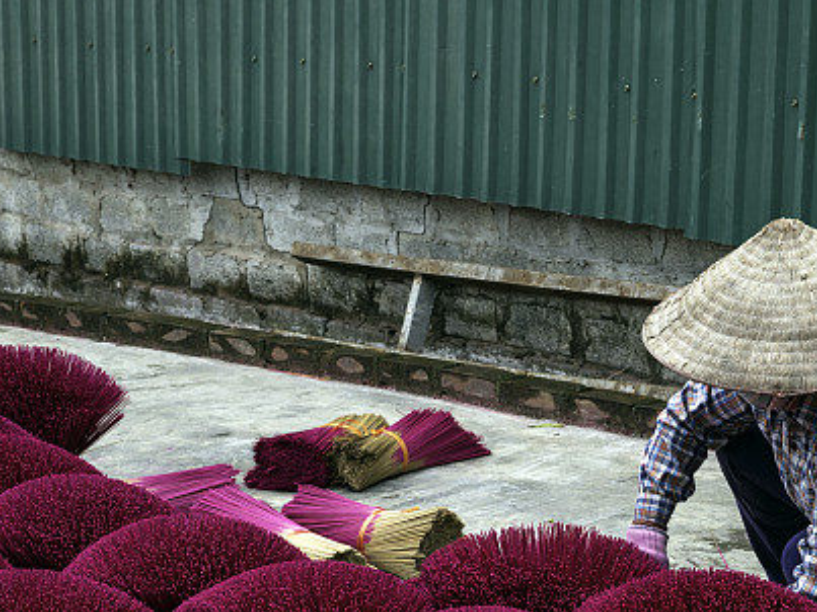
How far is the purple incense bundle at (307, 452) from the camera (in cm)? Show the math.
Edges: (253, 461), (387, 424)
Physical size ≈ 39.1 cm
Size in pixels = √((387 − 253)² + (461 − 424)²) = 139 px
Focal length ≈ 1720 px
Depth = focal length × physical size ÷ size in pixels = 1720 × 39.1 ÷ 139 = 483.8 cm
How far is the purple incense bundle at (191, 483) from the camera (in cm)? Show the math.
Edges: (137, 486), (237, 469)
Physical size ≈ 25.5 cm
Size in pixels = √((237 − 137)² + (486 − 469)²) = 101 px
Depth = focal length × physical size ÷ size in pixels = 1720 × 25.5 ÷ 101 = 434.3 cm
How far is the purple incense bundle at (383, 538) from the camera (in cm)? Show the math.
Edges: (281, 507), (460, 537)
Physical size ≈ 40.2 cm
Size in pixels = √((460 − 281)² + (537 − 507)²) = 181 px
Depth = focal length × physical size ÷ size in pixels = 1720 × 40.2 ÷ 181 = 382.0 cm
